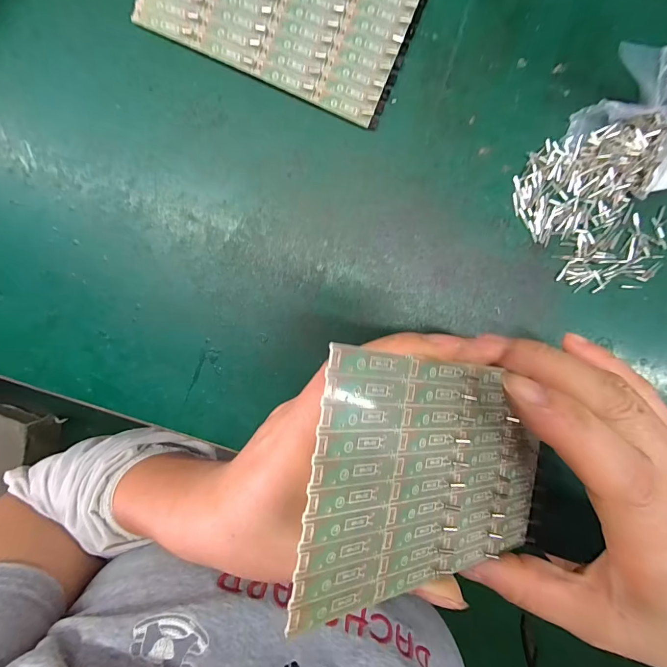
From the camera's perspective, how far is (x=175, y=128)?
0.614 feet

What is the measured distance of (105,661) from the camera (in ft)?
0.55

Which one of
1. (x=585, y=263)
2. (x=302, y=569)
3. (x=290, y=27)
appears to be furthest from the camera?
(x=585, y=263)

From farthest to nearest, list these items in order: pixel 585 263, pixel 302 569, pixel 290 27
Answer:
pixel 585 263, pixel 290 27, pixel 302 569

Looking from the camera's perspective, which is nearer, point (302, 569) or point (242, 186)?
point (302, 569)

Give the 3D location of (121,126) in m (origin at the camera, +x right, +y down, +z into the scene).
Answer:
(-0.110, -0.107, 0.186)

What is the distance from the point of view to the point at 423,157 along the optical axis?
19.5cm

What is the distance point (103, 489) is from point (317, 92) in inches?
10.42

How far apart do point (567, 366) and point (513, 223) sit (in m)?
0.10

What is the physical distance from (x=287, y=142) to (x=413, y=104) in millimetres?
69

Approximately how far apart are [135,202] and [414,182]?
148 mm

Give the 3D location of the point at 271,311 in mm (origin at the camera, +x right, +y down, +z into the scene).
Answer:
(-34, -12, 199)

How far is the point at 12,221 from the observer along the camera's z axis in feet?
0.61

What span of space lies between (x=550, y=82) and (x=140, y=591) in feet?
1.17

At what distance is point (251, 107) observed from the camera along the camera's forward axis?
187 millimetres

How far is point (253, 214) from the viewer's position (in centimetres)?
19.3

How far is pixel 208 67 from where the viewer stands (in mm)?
183

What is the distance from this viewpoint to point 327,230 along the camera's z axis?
19.6cm

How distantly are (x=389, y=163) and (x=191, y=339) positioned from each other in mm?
143

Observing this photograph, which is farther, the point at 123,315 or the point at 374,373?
the point at 123,315

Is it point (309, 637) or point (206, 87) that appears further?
point (309, 637)

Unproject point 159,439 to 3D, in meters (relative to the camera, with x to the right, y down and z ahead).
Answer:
(-0.129, 0.078, 0.264)

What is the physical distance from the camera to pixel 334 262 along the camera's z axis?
19.8cm
